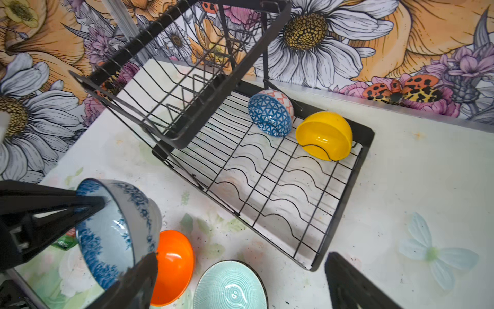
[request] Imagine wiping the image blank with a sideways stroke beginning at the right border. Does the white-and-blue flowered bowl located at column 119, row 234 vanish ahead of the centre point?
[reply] no
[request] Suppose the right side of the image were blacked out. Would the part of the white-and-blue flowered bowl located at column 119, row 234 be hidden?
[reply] no
